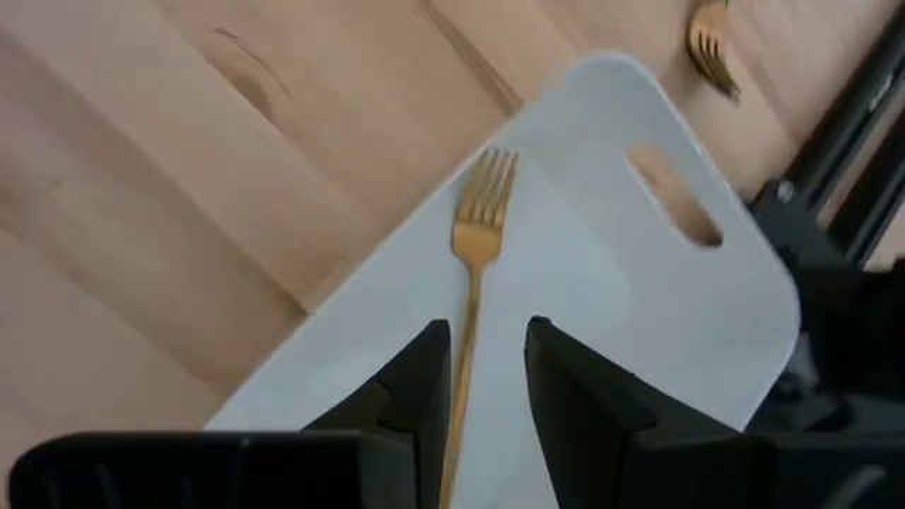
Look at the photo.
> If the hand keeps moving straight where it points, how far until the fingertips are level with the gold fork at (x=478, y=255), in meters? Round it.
Close to 0.11 m.
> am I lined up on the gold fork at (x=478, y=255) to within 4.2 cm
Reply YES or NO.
YES
